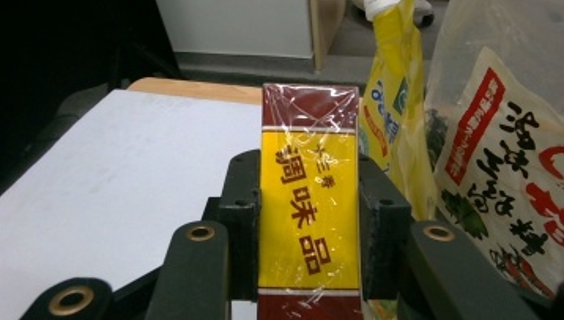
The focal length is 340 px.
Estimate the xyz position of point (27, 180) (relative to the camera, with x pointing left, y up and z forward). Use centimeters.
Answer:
(32.2, -2.6, 41.8)

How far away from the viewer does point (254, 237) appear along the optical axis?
0.257 ft

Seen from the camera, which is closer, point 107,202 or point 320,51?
point 107,202

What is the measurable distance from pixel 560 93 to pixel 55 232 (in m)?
0.424

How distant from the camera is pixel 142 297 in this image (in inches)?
2.59

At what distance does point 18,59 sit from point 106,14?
363 millimetres

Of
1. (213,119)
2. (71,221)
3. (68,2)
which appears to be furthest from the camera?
(68,2)

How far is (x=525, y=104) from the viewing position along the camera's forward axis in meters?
0.134

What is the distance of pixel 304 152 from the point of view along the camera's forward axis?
3.52 inches

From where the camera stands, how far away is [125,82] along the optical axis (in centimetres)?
152.0

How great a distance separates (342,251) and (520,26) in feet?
0.355

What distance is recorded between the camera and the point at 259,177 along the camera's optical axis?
0.297 feet

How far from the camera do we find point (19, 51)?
1.223m

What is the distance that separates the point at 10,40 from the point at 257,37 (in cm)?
94.1

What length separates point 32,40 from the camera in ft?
4.096

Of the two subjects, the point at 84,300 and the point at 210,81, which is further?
the point at 210,81

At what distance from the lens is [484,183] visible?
6.89 inches

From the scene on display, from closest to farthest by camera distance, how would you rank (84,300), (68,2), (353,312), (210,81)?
(84,300) → (353,312) → (68,2) → (210,81)

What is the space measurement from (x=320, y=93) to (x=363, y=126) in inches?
5.89

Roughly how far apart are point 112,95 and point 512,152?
53.1 centimetres

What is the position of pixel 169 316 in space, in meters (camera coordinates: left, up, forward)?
(0.017, -0.023, 0.050)

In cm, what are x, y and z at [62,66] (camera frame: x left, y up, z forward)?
(93.2, 39.4, 140.1)

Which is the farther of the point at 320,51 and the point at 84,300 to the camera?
the point at 320,51
